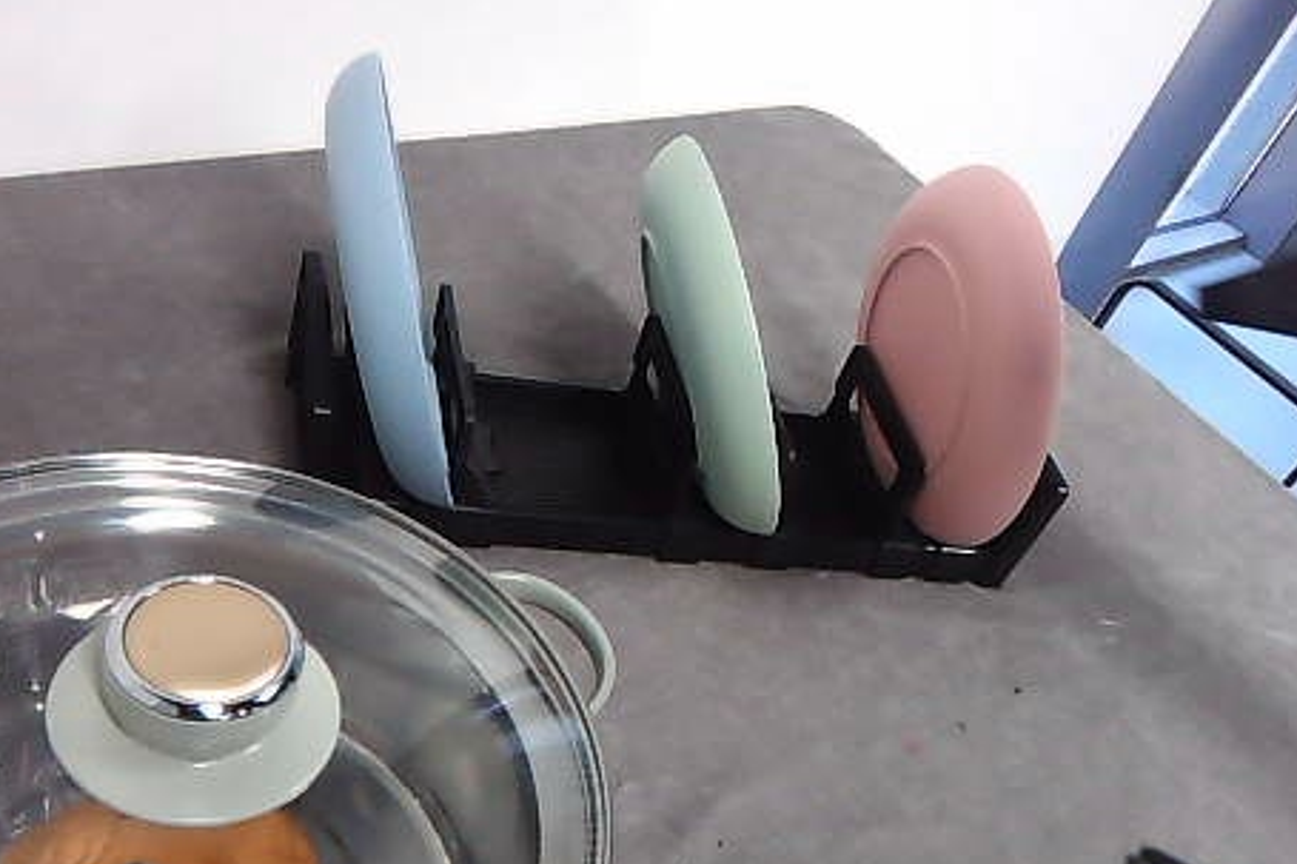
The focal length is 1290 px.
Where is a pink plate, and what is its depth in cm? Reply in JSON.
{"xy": [959, 309], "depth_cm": 63.8}
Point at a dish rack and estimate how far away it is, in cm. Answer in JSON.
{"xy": [560, 466], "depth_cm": 70.1}
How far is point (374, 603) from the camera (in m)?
0.44
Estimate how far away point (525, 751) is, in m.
0.41
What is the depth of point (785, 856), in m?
0.58
